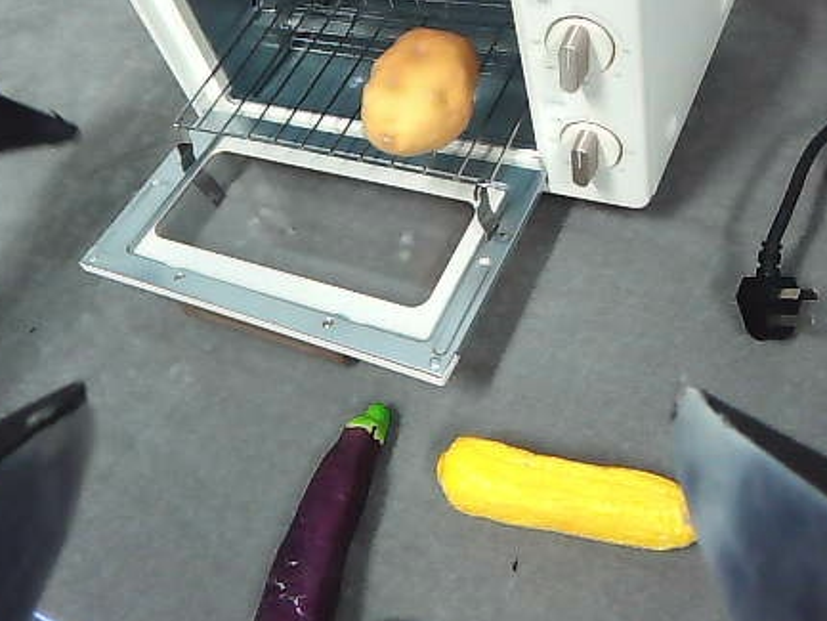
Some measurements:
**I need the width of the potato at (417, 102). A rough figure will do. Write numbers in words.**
sixty-three millimetres

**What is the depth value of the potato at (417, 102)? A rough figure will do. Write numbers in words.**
four hundred ninety-one millimetres

